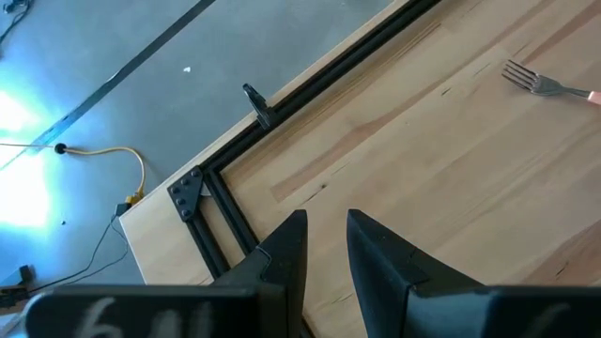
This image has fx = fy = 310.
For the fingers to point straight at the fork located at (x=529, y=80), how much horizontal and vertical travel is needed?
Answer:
Right: 0.263 m; up: 0.035 m
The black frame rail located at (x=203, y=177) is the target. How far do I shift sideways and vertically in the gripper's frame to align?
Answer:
Left: 0.155 m; down: 0.103 m
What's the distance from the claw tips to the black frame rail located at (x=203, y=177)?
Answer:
0.365 m
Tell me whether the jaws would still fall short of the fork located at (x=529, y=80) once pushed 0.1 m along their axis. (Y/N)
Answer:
Y
